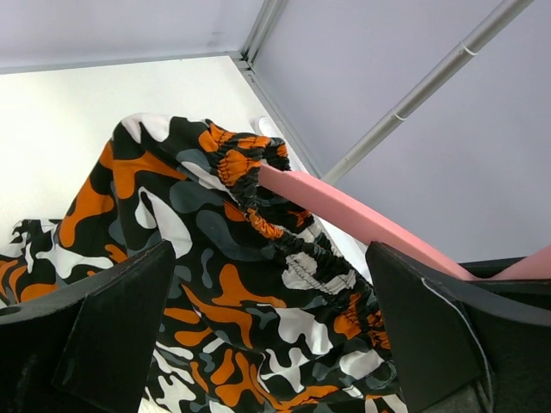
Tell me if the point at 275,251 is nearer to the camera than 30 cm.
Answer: Yes
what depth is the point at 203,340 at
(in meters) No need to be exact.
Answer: 0.27 m
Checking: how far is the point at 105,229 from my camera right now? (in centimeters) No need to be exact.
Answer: 25 cm
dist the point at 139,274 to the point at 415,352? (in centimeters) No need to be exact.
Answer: 9 cm
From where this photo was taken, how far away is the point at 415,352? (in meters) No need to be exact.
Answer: 0.10 m
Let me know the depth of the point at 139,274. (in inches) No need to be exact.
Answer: 4 in
